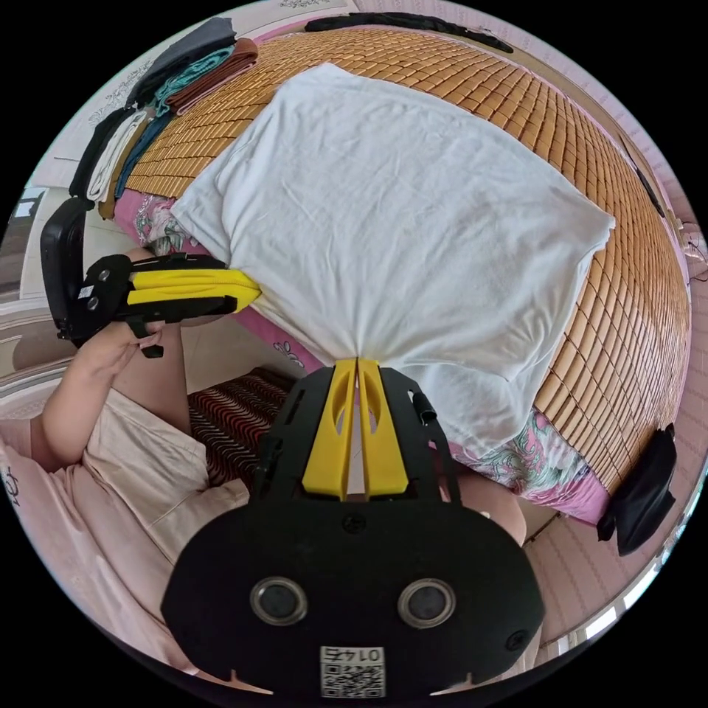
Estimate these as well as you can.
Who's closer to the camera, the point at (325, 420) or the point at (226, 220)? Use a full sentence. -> Of the point at (325, 420) and the point at (226, 220), the shallower in depth is the point at (325, 420).
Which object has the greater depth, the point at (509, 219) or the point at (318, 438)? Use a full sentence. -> Measured from the camera, the farther of the point at (509, 219) and the point at (318, 438) is the point at (509, 219).
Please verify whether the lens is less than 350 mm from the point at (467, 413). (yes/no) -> Yes
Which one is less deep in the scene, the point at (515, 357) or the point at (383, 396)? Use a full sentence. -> When the point at (515, 357) and the point at (383, 396) are compared by distance to the camera, the closer is the point at (383, 396).
